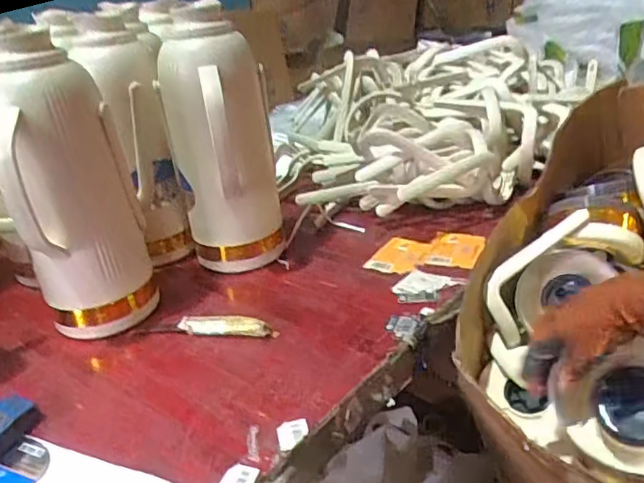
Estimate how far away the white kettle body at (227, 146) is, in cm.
76.3
